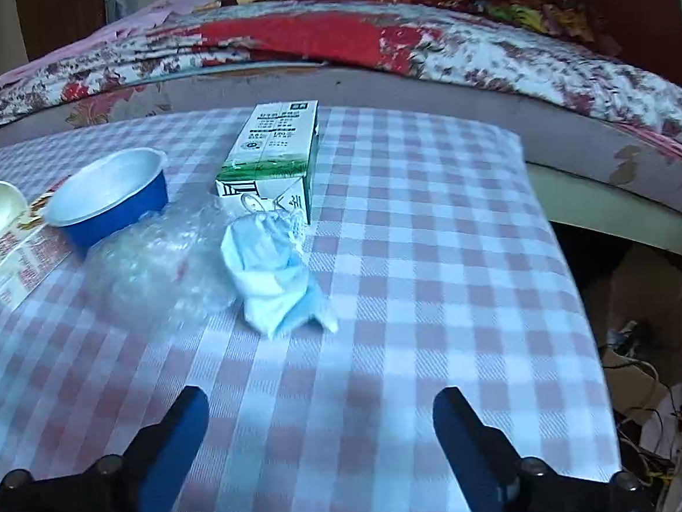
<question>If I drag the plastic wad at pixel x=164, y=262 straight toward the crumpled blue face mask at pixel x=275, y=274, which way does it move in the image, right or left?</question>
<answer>right</answer>
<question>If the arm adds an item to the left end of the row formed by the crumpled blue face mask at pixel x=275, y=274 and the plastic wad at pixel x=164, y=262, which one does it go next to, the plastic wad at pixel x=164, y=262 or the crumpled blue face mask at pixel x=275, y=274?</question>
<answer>the plastic wad</answer>
